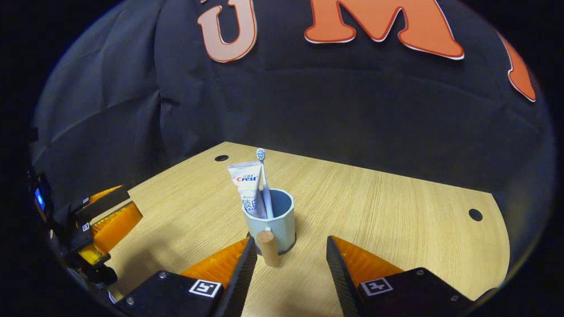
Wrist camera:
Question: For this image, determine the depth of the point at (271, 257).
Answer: 207 millimeters

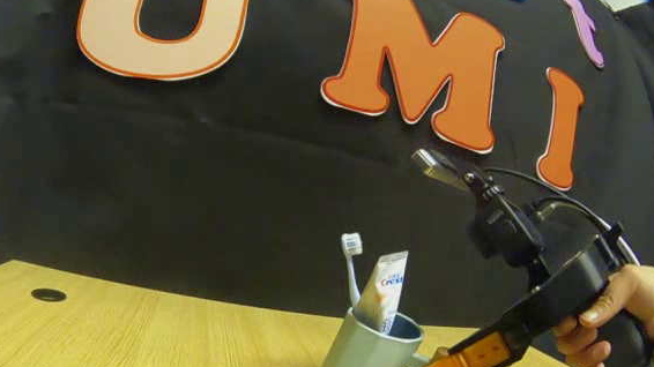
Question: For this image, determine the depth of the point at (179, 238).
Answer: 581 millimeters

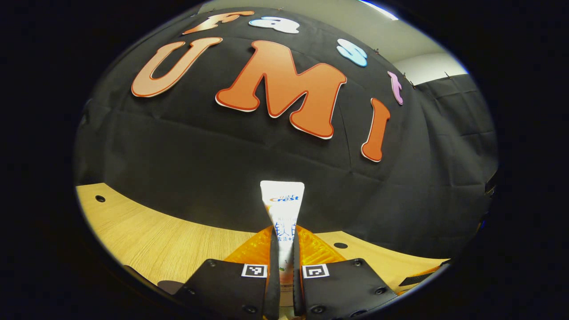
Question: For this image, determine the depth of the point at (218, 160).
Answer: 365 millimeters

